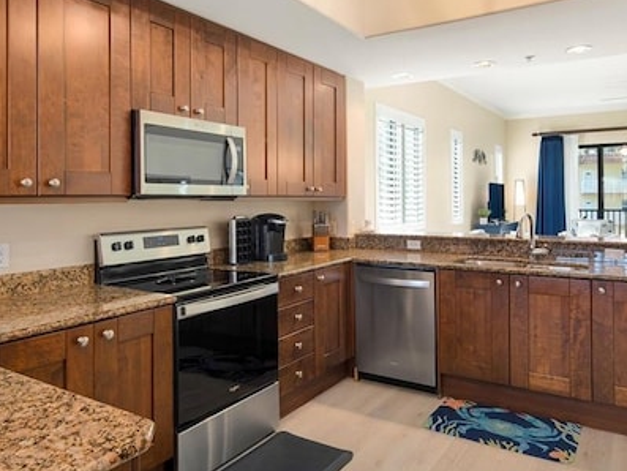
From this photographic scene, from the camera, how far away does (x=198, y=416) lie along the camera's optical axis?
2.49 metres

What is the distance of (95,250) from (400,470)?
1.90 m

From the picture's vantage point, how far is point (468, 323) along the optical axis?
3.31 m

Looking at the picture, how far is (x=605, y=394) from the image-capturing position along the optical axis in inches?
114

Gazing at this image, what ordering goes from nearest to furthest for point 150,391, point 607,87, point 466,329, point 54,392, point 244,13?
point 54,392, point 150,391, point 244,13, point 466,329, point 607,87

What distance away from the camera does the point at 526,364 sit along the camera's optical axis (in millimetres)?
3125

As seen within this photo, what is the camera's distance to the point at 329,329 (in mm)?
3511

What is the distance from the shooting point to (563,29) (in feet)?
9.49

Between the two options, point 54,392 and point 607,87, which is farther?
point 607,87

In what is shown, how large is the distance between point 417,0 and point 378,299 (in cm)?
198

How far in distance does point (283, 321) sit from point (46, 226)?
1389mm

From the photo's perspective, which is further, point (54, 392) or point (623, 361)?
point (623, 361)

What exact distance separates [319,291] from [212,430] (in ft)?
3.80

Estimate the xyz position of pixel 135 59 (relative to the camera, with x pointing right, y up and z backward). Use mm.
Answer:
(-870, 862, -2438)

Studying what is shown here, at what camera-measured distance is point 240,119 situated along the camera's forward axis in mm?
3090

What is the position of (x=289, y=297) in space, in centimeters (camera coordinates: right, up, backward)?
(-14, -38, -313)

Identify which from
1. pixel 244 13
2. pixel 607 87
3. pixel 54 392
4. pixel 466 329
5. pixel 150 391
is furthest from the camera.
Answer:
pixel 607 87

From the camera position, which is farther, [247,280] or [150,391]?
[247,280]

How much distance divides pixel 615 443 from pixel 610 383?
31cm

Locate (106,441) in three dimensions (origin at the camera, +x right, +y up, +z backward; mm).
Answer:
(-367, -364, -935)

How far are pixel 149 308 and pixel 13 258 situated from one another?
69 centimetres

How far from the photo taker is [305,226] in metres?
4.27

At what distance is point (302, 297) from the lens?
10.6ft
